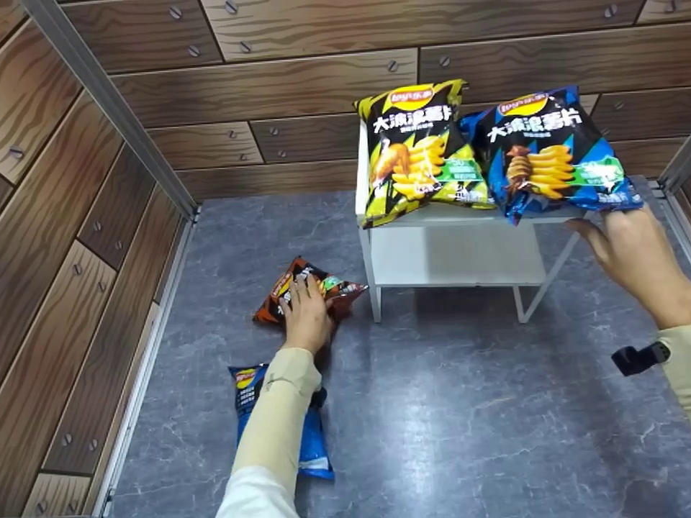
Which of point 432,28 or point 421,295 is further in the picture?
point 421,295

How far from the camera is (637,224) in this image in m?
0.419

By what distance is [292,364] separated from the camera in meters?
0.563

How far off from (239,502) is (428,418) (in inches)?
14.94

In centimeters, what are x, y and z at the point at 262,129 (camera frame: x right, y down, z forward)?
(-17.8, -27.8, 83.7)

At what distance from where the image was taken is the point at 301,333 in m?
0.637

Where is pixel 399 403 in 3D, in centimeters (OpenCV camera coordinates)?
(9.7, 26.0, 70.7)

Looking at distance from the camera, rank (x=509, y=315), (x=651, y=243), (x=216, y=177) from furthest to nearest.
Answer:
(x=216, y=177)
(x=509, y=315)
(x=651, y=243)

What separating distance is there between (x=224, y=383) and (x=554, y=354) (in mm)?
625

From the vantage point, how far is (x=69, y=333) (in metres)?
0.689

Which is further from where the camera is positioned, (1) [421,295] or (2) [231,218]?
(2) [231,218]

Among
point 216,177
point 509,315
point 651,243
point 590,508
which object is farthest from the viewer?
point 216,177

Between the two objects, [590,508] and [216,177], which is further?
[216,177]

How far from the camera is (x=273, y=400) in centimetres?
52.2

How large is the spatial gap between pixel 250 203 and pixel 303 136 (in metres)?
0.255

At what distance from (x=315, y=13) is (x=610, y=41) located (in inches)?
20.02

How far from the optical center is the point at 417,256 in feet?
2.210

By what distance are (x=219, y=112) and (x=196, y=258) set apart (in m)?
0.341

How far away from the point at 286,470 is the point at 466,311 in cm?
46.2

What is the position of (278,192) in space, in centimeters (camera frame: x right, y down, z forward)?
(-17.4, -17.5, 102.2)

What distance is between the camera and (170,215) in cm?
99.8

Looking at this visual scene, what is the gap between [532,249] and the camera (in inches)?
25.77

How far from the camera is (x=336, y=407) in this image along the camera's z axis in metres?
0.718
